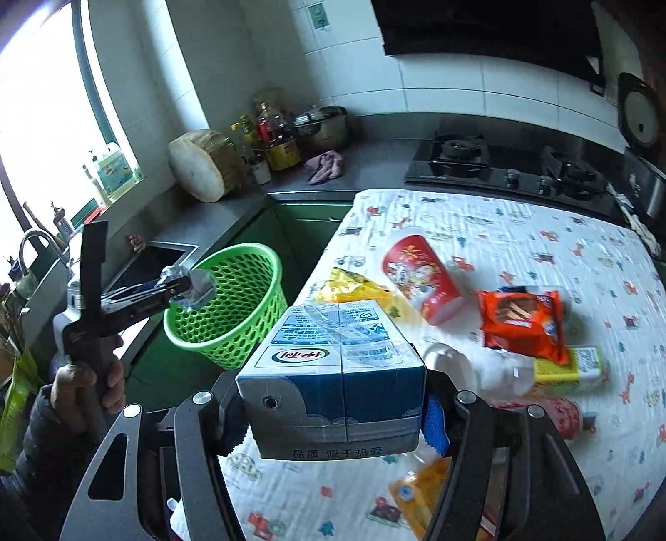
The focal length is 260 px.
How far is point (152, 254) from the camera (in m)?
0.81
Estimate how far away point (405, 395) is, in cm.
7.6
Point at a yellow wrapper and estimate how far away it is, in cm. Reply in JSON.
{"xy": [354, 291], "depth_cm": 33.0}
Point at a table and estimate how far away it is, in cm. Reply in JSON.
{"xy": [520, 249], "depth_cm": 35.9}
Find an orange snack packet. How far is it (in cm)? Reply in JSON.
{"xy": [522, 325], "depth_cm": 19.0}
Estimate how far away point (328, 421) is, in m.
0.08
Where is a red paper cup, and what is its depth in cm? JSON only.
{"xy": [421, 279], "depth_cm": 29.5}
